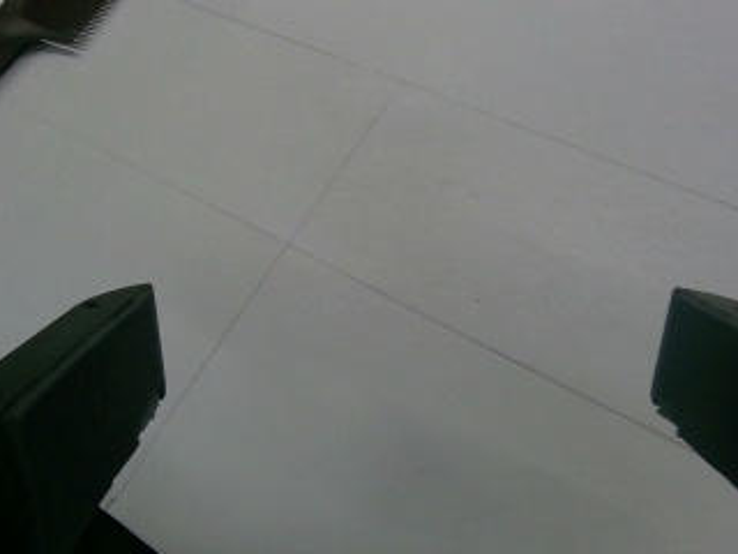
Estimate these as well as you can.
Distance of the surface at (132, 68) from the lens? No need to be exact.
Depth: 24 centimetres.
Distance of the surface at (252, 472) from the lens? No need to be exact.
Depth: 16 centimetres.
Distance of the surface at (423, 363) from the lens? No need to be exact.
Depth: 17 centimetres.
